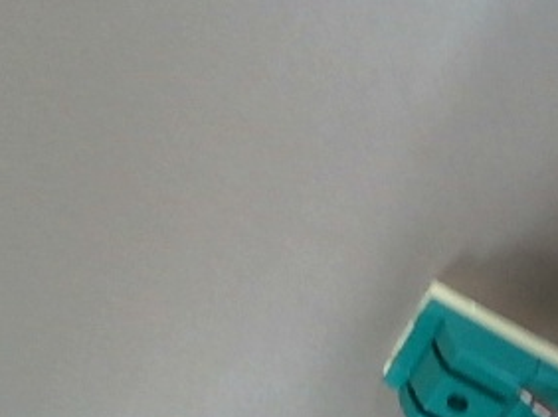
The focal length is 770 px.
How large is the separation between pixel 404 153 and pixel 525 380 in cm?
10.3

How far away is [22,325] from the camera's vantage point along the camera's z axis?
397mm

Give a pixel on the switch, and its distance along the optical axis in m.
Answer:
(513,398), 0.285 m

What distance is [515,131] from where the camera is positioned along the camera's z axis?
297 millimetres

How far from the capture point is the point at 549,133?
0.961ft

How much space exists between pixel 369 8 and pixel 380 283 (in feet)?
0.369

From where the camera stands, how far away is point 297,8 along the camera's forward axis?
1.033ft

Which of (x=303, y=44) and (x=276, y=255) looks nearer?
(x=303, y=44)

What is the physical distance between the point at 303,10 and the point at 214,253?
112mm

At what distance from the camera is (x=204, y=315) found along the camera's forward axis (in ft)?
1.188

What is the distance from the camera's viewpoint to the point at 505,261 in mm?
310

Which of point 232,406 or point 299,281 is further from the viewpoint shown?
point 232,406

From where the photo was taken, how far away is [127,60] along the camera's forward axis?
13.54 inches

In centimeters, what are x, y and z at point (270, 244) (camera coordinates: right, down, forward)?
(-0.3, 1.6, 34.3)

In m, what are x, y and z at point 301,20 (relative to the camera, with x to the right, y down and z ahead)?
(0.010, -0.073, 0.315)

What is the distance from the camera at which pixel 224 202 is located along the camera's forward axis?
1.132 feet

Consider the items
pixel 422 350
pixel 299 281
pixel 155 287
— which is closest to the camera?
pixel 422 350

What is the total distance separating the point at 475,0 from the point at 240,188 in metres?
0.124
